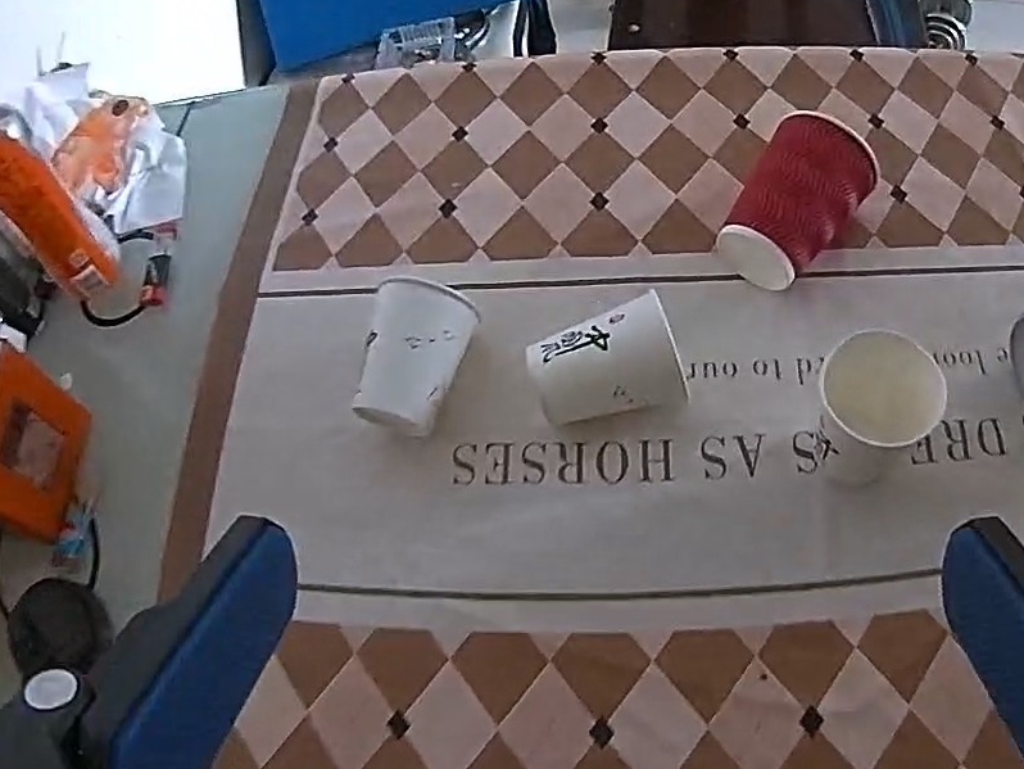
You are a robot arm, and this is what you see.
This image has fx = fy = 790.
- In the wrist camera image, does the red cup at (818, 171) need to be moved right or left to be at the white cup at (418, 333)?
a. left
b. right
- a
- Relative to the photo, should the red cup at (818, 171) be pushed down or up so it arrives at the white cup at (418, 333)?
a. down
b. up
- a
- Would a finger opening of 0.12 m be wide enough for the red cup at (818, 171)?
a. Yes
b. No
- a
- Robot gripper fingers open to 0.08 m: is the white cup at (418, 333) too wide to fit between them?
a. No
b. Yes
- a
